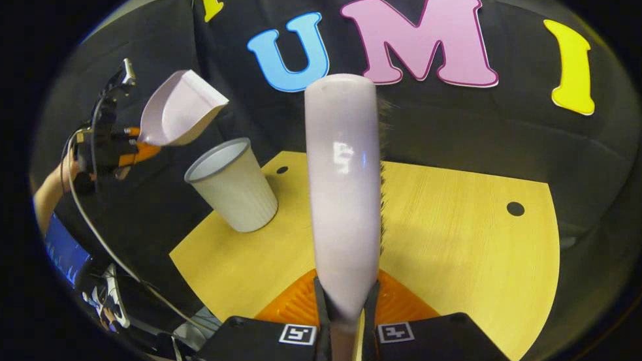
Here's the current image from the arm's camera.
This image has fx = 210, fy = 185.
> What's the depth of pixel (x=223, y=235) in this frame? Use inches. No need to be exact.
23 in
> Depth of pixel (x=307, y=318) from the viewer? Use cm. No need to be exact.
8 cm
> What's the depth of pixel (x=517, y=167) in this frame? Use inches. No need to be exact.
16 in
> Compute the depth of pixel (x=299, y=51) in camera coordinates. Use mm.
584 mm
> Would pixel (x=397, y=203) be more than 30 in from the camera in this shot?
nope
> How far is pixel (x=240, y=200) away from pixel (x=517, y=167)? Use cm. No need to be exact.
81 cm
